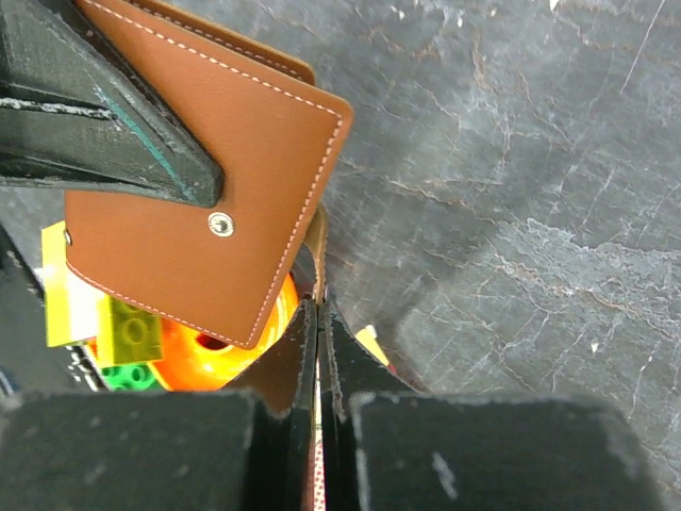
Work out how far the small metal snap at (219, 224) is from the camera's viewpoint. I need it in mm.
145 mm
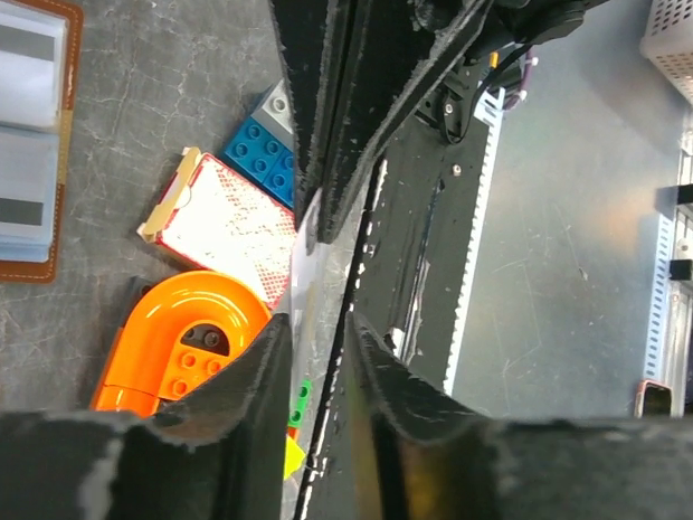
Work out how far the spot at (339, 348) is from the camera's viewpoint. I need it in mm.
372 mm
